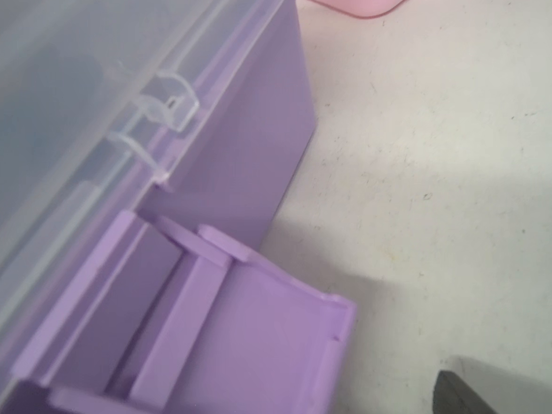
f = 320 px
Move the jaws to point at the purple toolbox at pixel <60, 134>: how far each way?
a) left 1.8 inches, up 2.9 inches
b) right 1.8 inches, up 2.9 inches
c) right 1.8 inches, down 2.9 inches
d) left 1.8 inches, down 2.9 inches

a

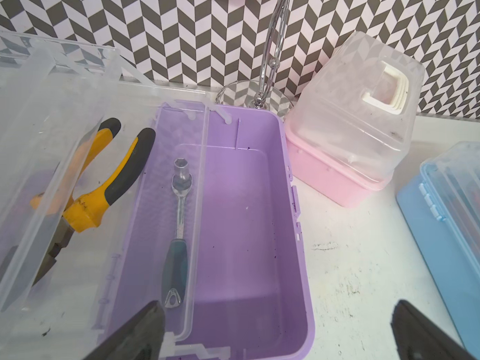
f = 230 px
Move the jaws to point at the purple plastic toolbox at pixel <252, 323>: how far each way?
a) left 0.5 inches, down 6.2 inches
b) left 0.5 inches, up 6.2 inches

a

